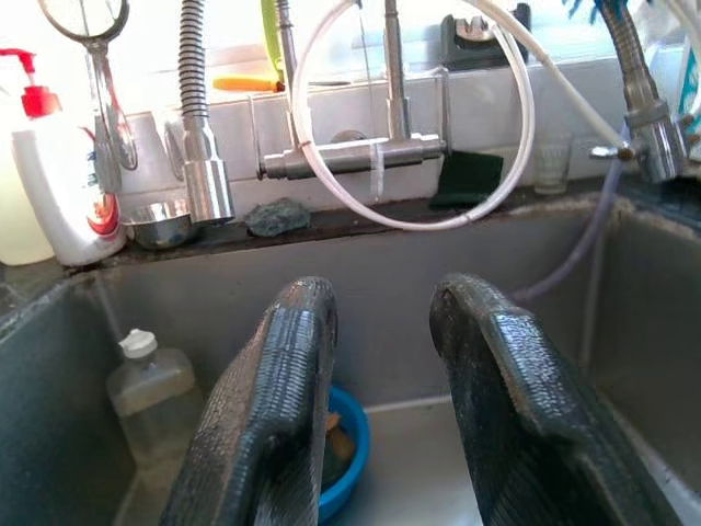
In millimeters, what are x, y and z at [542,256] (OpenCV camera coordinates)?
(197, -7, 449)

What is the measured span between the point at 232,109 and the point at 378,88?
147 millimetres

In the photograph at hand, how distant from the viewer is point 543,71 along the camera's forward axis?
45.4 cm

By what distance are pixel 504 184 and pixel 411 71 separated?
174 mm

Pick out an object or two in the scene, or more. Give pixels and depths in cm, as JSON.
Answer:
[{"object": "tap", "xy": [352, 160], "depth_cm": 41.5}, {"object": "blue bowl", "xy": [344, 455], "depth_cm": 42.5}, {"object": "small bottle", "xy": [148, 388], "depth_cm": 40.5}, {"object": "sink", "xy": [646, 329], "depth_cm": 39.8}]

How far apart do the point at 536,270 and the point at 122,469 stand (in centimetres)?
45.7

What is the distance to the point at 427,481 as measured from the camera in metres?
0.426

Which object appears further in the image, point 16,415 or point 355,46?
point 355,46

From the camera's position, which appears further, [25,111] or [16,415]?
[25,111]

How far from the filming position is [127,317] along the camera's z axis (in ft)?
1.452

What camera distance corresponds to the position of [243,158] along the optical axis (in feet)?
1.465

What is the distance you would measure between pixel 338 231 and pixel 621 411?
13.68 inches

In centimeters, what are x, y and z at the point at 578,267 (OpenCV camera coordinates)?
(23.8, 0.4, 45.6)

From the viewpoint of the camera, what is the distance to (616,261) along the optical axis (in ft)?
1.403

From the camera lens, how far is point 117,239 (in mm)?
432

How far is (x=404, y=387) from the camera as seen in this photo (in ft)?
1.647

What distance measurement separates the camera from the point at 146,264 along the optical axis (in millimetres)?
425

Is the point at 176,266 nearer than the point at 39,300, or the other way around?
the point at 39,300
